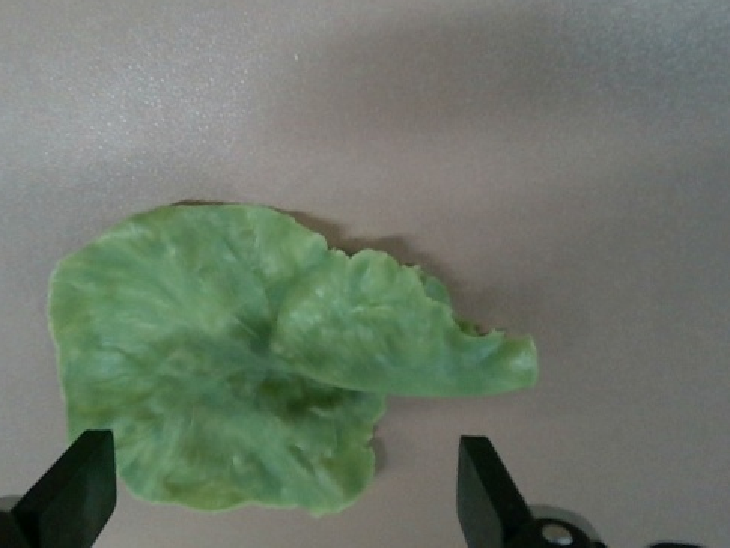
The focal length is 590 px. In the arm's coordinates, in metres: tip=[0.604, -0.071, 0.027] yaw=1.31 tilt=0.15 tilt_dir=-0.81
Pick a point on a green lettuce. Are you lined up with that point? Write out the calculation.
Green lettuce: at (240, 350)
Where the gripper would land: (293, 436)
Error right in the image: about -0.016 m
Error up in the image: about 0.028 m
Image right, in the arm's axes = (cos(yaw), sin(yaw)) = (cos(1.31), sin(1.31)) = (0.258, 0.966)
Image up, in the arm's axes = (-sin(yaw), cos(yaw)) = (-0.966, 0.258)
Move = error right * image right + error up * image up = -0.016 * (0.258, 0.966) + 0.028 * (-0.966, 0.258) = (-0.031, -0.008) m
New position = tip + move = (0.604, -0.071) + (-0.031, -0.008) = (0.573, -0.079) m
Length of the move = sqrt((-0.031)^2 + (-0.008)^2) = 0.032 m
Lined up (within 0.02 m)? 0.032 >= 0.02, so no
